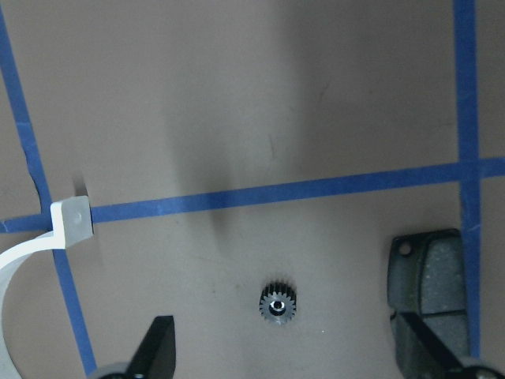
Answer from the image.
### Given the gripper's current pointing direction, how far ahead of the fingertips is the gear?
5.5 cm

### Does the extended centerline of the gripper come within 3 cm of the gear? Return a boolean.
true

